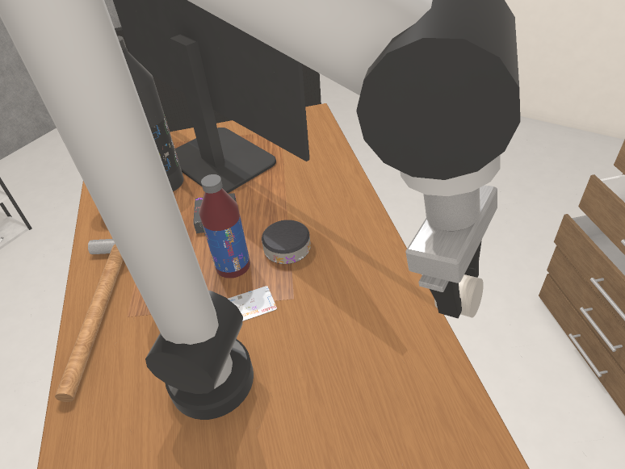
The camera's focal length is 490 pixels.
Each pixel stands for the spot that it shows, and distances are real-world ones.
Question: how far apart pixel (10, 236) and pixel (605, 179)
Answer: approximately 2.483 m

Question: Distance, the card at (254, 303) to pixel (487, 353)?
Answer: approximately 1.212 m

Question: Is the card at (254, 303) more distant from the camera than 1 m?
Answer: no

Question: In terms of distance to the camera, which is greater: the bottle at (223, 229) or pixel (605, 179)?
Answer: pixel (605, 179)

